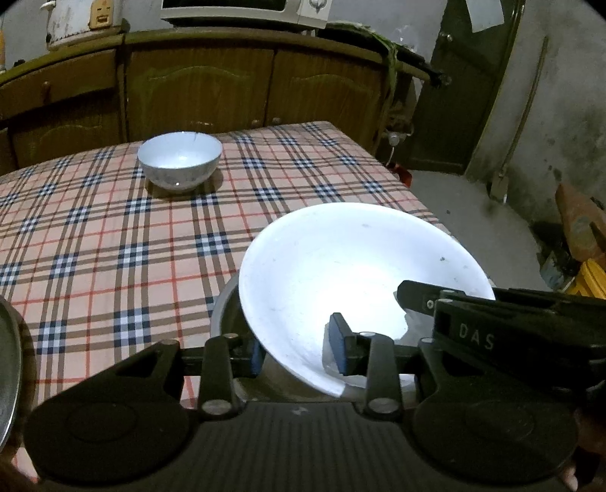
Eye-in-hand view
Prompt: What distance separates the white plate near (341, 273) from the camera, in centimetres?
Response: Maybe 23.3 cm.

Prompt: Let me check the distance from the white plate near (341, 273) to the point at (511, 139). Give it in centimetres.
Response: ~240.5 cm

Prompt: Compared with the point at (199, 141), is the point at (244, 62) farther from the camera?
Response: yes

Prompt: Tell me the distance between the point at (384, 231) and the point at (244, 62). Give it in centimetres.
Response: My estimate is 60.8 cm.

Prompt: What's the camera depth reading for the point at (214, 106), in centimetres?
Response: Roughly 62.9 cm.

